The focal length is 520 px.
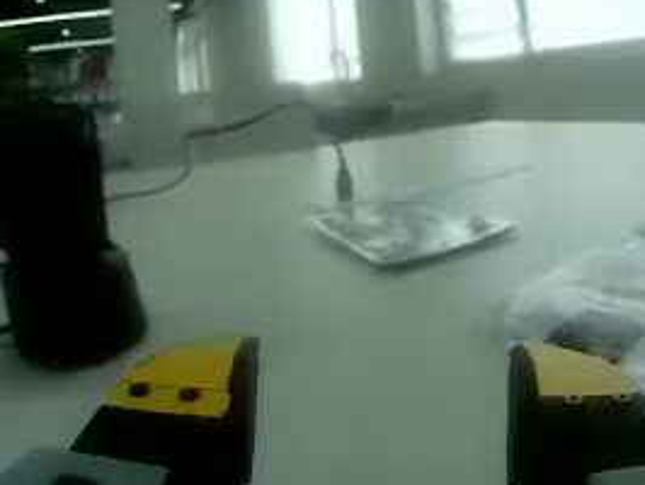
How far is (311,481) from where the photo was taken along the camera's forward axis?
0.652ft

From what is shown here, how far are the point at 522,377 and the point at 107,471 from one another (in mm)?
80

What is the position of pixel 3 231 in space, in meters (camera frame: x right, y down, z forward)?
(-0.191, 0.002, 0.266)

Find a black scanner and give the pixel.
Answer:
(61,253)

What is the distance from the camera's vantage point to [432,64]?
233.9 cm

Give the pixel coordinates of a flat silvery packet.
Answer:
[413,229]

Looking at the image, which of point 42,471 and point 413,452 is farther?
point 413,452

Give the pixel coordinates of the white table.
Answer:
[301, 364]

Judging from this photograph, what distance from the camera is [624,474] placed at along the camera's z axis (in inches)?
2.63

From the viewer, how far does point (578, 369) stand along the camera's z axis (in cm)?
9.5

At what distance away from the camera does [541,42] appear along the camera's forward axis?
5.611ft

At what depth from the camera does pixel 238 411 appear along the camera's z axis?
93 mm

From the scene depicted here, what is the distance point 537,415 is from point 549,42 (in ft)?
6.357

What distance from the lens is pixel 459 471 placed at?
0.617ft

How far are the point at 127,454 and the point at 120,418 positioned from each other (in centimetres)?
1.1

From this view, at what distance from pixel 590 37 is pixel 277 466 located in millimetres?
1774

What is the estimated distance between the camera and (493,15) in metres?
1.905

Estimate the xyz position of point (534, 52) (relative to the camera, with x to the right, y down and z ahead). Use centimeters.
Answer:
(80.4, -70.4, 173.5)
